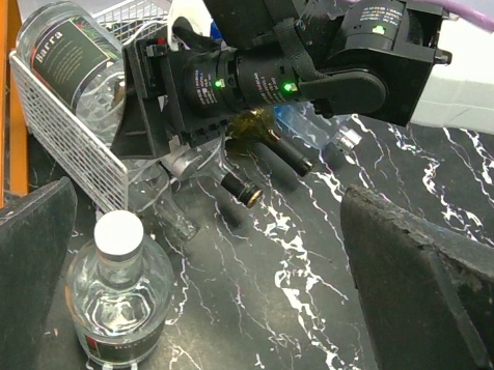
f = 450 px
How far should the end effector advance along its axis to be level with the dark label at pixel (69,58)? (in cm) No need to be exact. Roughly 26 centimeters ahead of the tips.
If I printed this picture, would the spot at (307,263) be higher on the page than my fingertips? No.
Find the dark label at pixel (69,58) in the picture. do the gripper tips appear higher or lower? The gripper tips are lower in the picture.
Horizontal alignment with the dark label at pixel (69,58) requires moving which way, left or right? Left, as far as I can tell.
